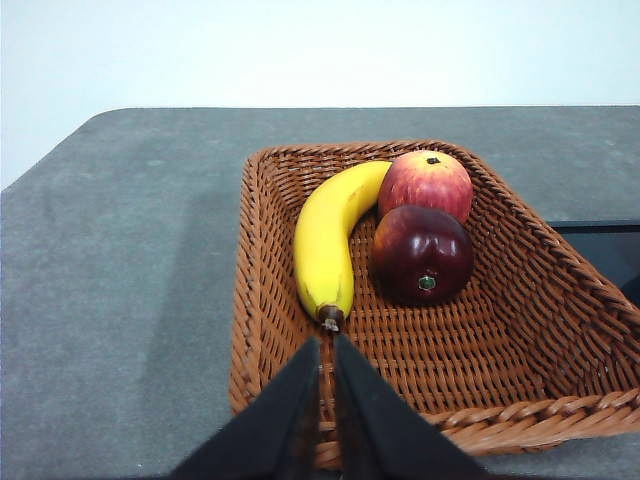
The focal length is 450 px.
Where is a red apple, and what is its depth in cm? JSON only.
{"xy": [430, 179], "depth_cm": 32.1}
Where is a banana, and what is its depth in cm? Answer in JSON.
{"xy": [332, 210], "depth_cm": 32.5}
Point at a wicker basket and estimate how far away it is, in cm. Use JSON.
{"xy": [523, 365], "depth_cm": 25.9}
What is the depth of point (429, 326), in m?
0.28
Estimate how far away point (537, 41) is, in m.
0.69
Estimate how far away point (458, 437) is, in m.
0.17
